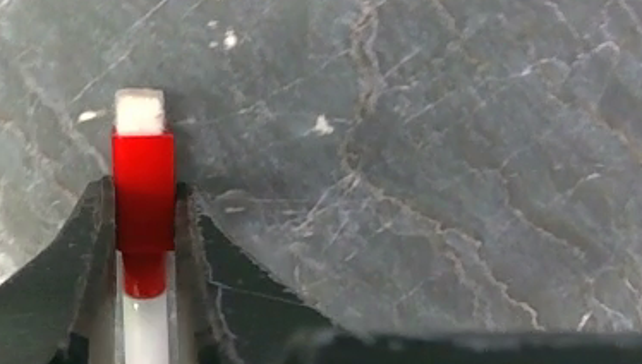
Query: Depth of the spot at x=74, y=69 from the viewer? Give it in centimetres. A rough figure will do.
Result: 14 centimetres
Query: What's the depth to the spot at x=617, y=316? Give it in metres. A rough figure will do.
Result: 0.18 metres
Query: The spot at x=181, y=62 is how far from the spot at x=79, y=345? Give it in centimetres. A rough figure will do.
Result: 9 centimetres
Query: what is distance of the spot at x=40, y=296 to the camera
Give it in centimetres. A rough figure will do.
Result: 8 centimetres
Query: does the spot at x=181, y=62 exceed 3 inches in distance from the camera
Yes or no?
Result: yes
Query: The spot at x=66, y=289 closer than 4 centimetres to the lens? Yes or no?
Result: no
